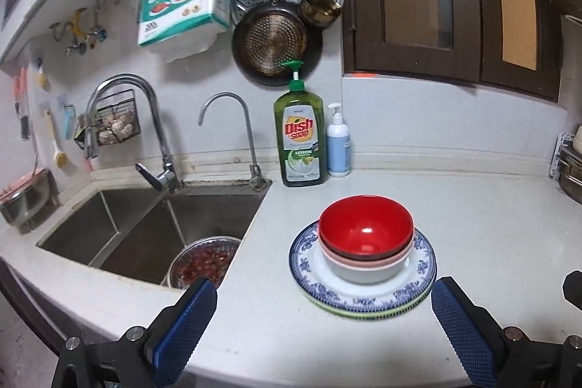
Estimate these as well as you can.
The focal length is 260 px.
If someone dragged the green dish-soap bottle to the blue-and-white patterned ceramic plate seen at x=389, y=298, would that drag bring the object closer to the camera or farther from it?
Answer: Closer
width of the red bowl seen at x=359, y=227 less than 0.08 m? Yes or no?
Answer: No
Someone wants to drag the blue-and-white patterned ceramic plate seen at x=389, y=298 to the green dish-soap bottle. Do they drag it right or left in the picture?
Answer: Left
In the image, to move the red bowl seen at x=359, y=227 to the green dish-soap bottle, is the direction down or up?
Answer: Up
Picture-wise, does getting the red bowl seen at x=359, y=227 to the blue-and-white patterned ceramic plate seen at x=389, y=298 require moving it down or up?
Answer: Down
